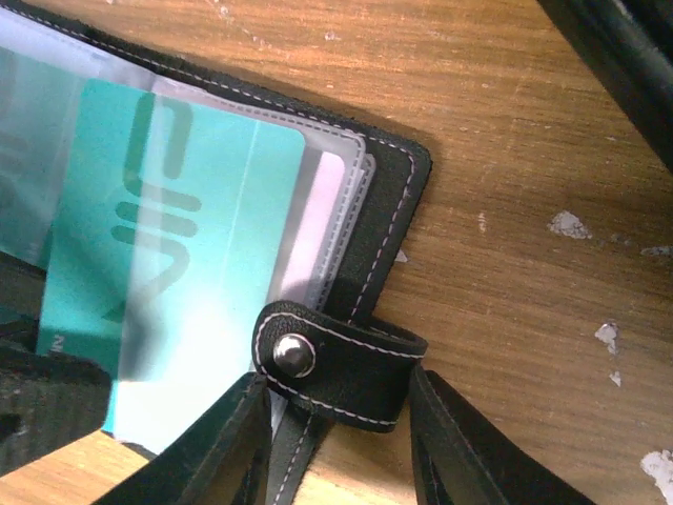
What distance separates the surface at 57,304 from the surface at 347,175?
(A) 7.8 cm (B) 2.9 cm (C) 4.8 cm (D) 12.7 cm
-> (A) 7.8 cm
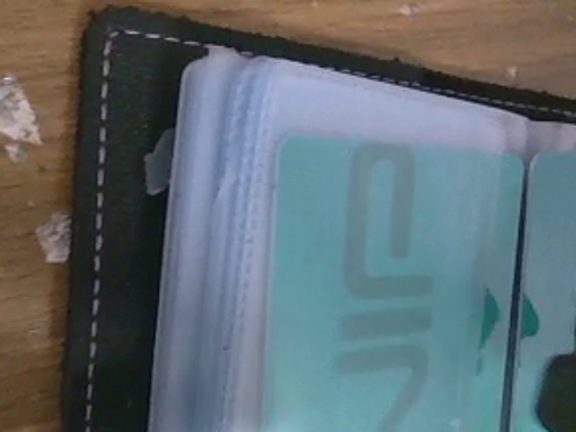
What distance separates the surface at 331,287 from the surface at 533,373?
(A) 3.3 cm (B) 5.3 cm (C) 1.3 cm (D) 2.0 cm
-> (B) 5.3 cm
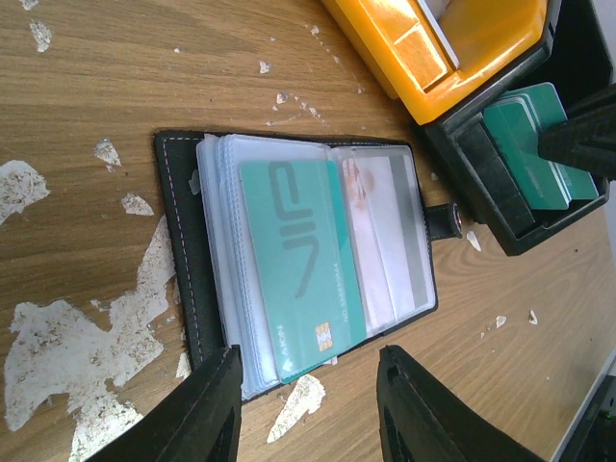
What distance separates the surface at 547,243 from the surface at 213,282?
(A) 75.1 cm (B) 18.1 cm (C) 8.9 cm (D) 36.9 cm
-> (D) 36.9 cm
